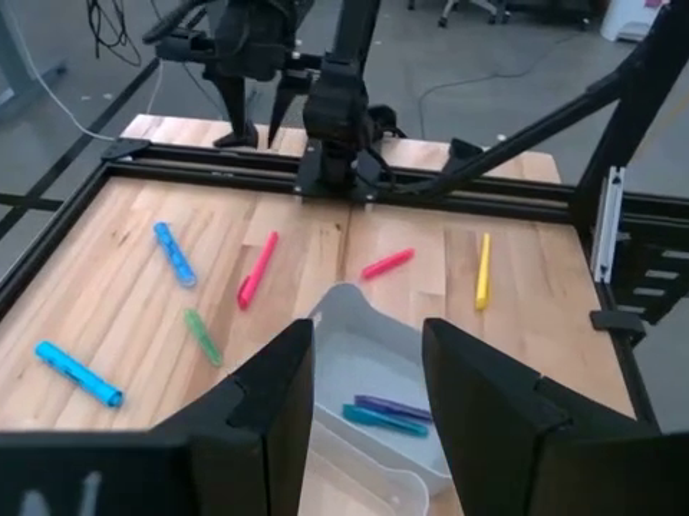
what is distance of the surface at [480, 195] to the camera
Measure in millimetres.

715 mm

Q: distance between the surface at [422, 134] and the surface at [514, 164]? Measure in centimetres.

167.3 cm

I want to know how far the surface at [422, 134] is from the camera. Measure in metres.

2.394 m

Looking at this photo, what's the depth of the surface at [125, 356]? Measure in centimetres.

51.2 cm

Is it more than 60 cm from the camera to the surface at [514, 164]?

Yep

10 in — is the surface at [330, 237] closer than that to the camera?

Nope

